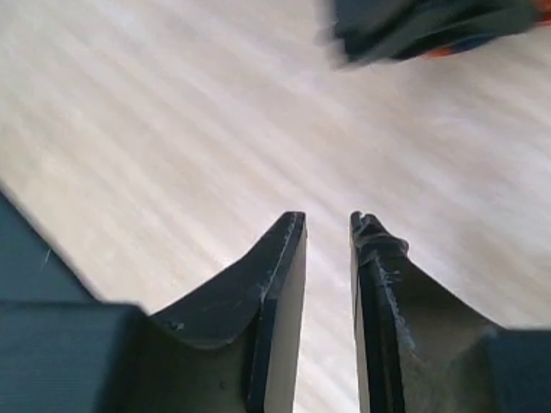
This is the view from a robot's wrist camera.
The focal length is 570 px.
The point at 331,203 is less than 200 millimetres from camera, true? no
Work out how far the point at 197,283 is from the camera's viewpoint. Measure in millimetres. That's 306 millimetres.
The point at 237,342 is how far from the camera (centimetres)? Roughly 6.8 centimetres.
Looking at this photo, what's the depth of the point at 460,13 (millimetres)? 192 millimetres from the camera.
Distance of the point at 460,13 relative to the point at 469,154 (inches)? The distance is about 2.8 inches.
